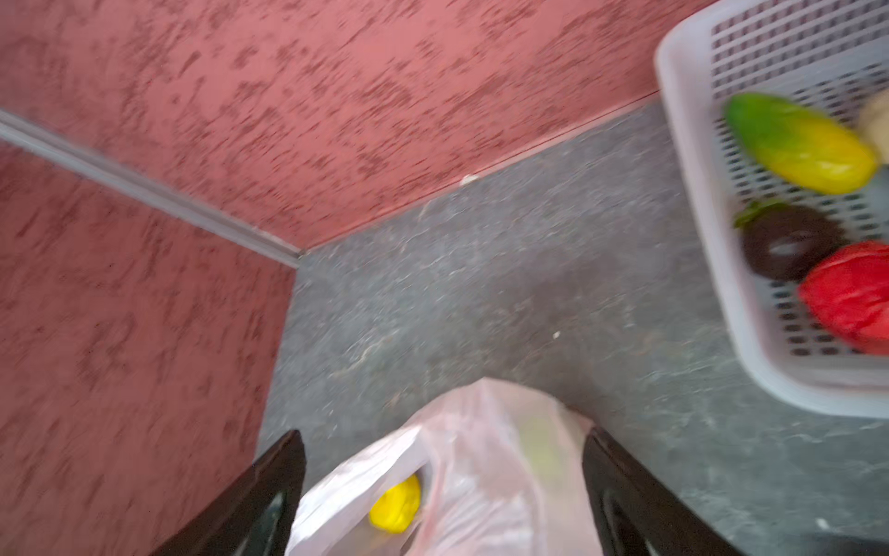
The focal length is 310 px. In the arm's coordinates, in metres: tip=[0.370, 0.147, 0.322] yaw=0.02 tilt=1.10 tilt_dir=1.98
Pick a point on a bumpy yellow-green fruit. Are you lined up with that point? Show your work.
Bumpy yellow-green fruit: pixel (788, 135)
Spot straight below the gripper: (618, 449)
Gap right in the image ≈ 0.205 m
Gap up in the image ≈ 0.225 m
Image right, in the arm's axes = (cos(yaw), sin(yaw)) = (cos(0.02), sin(0.02)) = (1.000, 0.020)
Image up, in the arm's axes = (-sin(yaw), cos(yaw)) = (-0.020, 1.000)
Move = gap right * image right + gap up * image up = 0.205 * (1.000, 0.020) + 0.225 * (-0.020, 1.000) = (0.200, 0.229) m
Target = tip + move = (0.370, 0.147) + (0.200, 0.229) = (0.570, 0.376) m
Length of the move = sqrt(0.200^2 + 0.229^2) = 0.304 m
Lined up (within 0.02 m)? 0.304 >= 0.02, so no
